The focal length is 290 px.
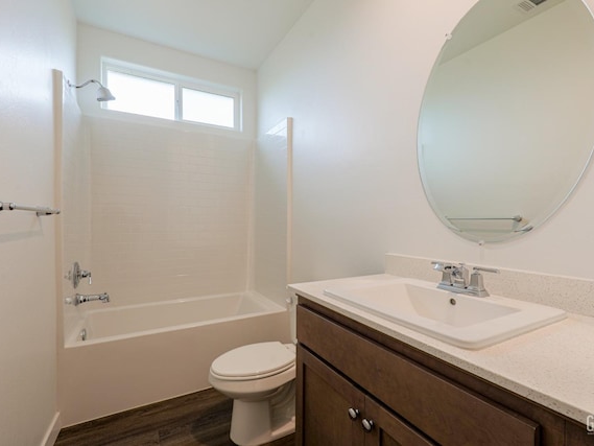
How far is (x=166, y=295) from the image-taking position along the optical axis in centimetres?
269

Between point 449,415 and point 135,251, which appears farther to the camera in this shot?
point 135,251

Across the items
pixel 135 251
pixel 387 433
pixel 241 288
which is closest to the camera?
pixel 387 433

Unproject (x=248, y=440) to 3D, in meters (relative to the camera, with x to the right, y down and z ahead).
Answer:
(-0.25, 1.13, 1.48)

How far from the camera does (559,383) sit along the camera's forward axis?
0.48m

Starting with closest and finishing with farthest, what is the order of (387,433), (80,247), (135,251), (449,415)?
(449,415) → (387,433) → (80,247) → (135,251)

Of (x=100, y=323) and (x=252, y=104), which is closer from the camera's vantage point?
(x=100, y=323)

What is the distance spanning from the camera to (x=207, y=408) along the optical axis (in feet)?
5.91

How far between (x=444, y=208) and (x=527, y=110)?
42 cm

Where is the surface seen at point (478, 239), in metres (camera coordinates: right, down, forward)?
(0.67, 0.06, 1.07)

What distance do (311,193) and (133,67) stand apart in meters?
2.09

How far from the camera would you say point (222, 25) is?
2.33 metres

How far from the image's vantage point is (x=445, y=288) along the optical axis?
106cm

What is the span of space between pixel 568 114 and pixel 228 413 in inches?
84.6

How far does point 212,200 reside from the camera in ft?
9.50

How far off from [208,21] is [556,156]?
2.49 m

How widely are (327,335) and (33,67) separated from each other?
1.76 m

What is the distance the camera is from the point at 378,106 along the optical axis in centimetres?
149

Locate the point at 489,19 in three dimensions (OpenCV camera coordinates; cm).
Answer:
(70, -74, 105)

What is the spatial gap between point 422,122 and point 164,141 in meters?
2.31

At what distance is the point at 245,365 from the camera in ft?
4.91

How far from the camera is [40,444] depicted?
1351 millimetres

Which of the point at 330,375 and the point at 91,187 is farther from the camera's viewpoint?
the point at 91,187
